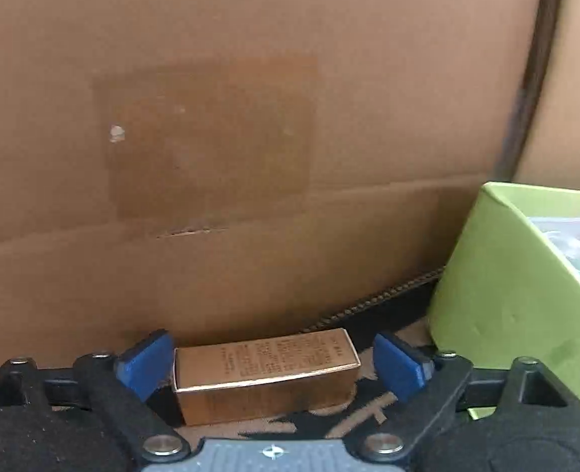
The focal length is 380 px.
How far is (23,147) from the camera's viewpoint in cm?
9.5

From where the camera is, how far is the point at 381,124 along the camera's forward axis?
5.79 inches

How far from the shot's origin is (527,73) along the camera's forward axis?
0.16 m

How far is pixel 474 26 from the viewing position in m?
0.14

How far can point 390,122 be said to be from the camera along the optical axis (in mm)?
148

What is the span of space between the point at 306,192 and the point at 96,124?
0.278 ft

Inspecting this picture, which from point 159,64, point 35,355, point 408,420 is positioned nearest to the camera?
point 408,420

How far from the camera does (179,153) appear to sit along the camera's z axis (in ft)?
0.40

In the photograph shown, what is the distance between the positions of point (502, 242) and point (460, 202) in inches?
1.90

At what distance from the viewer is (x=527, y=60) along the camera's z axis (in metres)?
0.16

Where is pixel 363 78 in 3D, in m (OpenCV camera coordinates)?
(0.028, -0.060, 0.132)

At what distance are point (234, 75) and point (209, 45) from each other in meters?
0.01

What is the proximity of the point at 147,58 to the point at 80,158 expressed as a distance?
0.04m

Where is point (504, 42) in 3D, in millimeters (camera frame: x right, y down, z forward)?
(106, -96, 144)

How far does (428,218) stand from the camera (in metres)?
0.19

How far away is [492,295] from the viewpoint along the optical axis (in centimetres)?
16.0

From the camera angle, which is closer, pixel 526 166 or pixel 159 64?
pixel 159 64

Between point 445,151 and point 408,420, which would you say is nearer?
point 408,420

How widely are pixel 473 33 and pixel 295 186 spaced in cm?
10.9

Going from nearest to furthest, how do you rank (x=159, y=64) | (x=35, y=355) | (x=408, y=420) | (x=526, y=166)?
(x=408, y=420), (x=159, y=64), (x=35, y=355), (x=526, y=166)

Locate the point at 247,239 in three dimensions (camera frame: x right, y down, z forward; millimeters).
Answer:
(-17, 1, 152)

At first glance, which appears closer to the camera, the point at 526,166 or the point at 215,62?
the point at 215,62

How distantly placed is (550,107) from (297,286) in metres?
0.18
